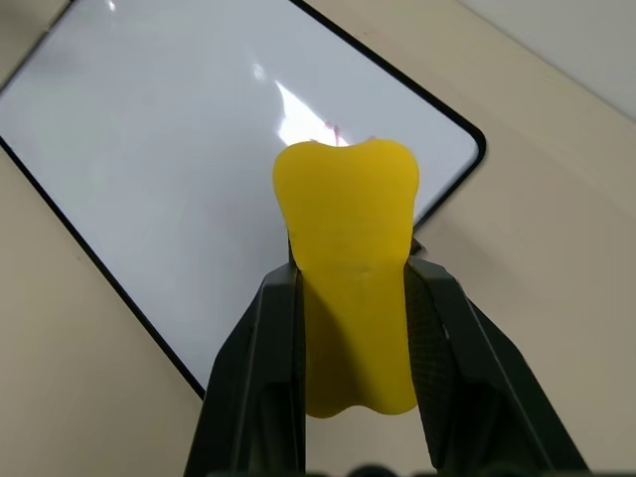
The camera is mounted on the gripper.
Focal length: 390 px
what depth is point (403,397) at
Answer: It's roughly 0.090 meters from the lens.
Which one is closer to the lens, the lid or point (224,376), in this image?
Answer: I don't see any lid in this image.
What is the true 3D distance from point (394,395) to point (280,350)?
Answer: approx 0.038 meters
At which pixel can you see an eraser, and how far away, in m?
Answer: (348,297), 0.094 meters
